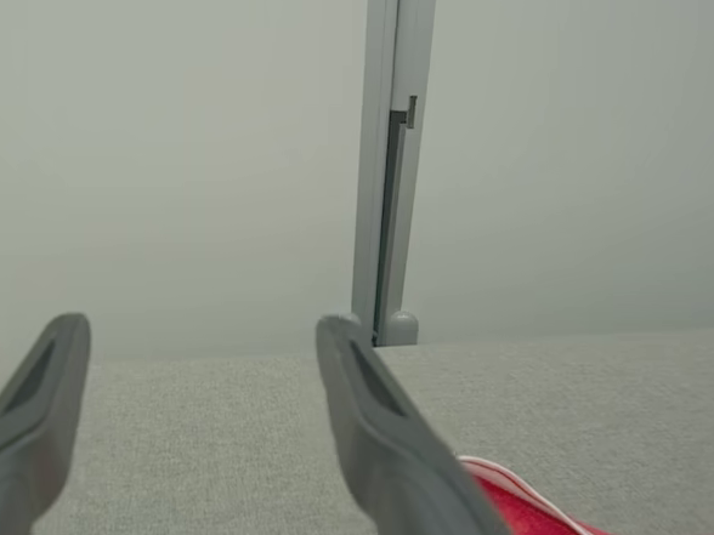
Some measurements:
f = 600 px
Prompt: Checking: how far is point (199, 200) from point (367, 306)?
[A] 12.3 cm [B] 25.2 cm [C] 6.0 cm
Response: [B]

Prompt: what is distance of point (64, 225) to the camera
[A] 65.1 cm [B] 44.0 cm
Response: [A]

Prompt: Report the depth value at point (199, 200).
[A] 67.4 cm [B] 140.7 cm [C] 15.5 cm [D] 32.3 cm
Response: [A]

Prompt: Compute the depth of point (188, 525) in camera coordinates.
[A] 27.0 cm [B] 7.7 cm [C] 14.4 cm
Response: [A]

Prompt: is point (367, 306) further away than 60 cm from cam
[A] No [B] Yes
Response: [B]

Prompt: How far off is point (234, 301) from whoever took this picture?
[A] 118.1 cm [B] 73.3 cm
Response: [B]

